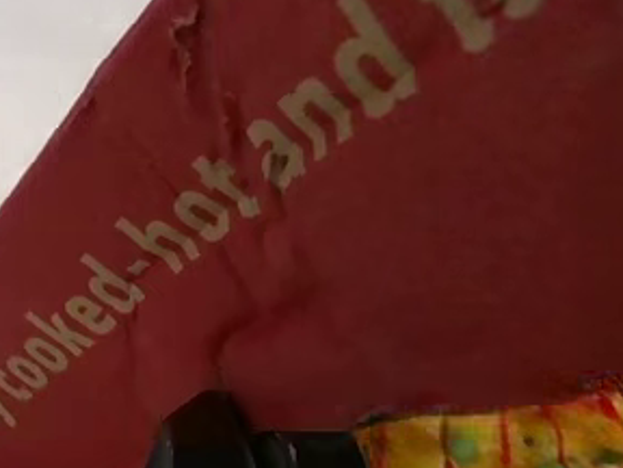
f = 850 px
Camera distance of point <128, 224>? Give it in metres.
Approximately 0.088 m
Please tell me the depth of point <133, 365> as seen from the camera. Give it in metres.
Approximately 0.101 m
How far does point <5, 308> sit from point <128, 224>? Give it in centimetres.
Approximately 2.9 cm
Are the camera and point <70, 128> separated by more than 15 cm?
No
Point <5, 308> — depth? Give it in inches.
Approximately 4.2 in
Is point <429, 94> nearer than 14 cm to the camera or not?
Yes
